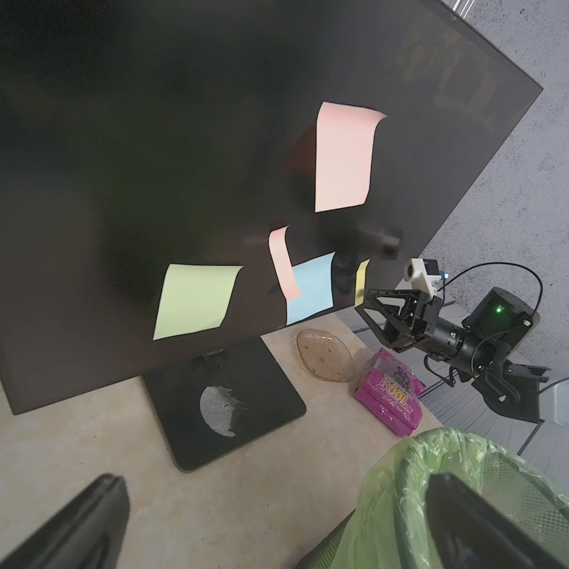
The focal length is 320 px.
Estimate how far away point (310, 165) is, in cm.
27.4
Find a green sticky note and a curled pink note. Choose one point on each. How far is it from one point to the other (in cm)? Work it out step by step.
Green sticky note: pixel (197, 289), depth ≈ 29.9 cm
Curled pink note: pixel (345, 125), depth ≈ 26.6 cm
Difference across the image ≈ 18.3 cm
Depth difference = 29.9 − 26.6 = 3.3 cm
Total distance = √(difference across the image² + depth difference²) = √(18.3² + 3.3²) = 18.6 cm
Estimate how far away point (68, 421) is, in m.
0.417
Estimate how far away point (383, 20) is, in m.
0.221
